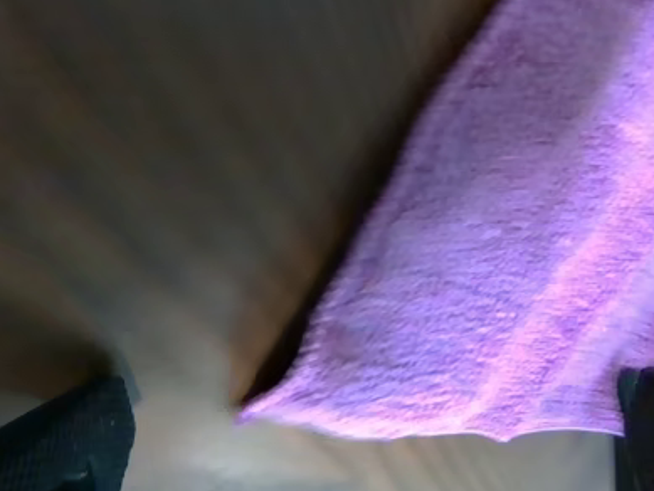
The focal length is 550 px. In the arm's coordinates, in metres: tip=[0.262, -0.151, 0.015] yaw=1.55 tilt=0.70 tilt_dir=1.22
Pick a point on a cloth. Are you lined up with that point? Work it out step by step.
Cloth: at (562, 234)
Where the gripper would land if lowered straight down: (279, 302)
Gap right in the image ≈ 0.081 m
Gap up in the image ≈ -0.015 m (measured parallel to the ground, though from here the point appears above the landing spot)
Image right, in the arm's axes = (cos(yaw), sin(yaw)) = (cos(1.55), sin(1.55)) = (0.021, 1.000)
Image up, in the arm's axes = (-sin(yaw), cos(yaw)) = (-1.000, 0.021)
Move = gap right * image right + gap up * image up = 0.081 * (0.021, 1.000) + (-0.015) * (-1.000, 0.021) = (0.017, 0.081) m
Target = tip + move = (0.262, -0.151) + (0.017, 0.081) = (0.279, -0.070) m
Length of the move = sqrt(0.017^2 + 0.081^2) = 0.083 m
Lined up (within 0.02 m)? 0.083 >= 0.02, so no
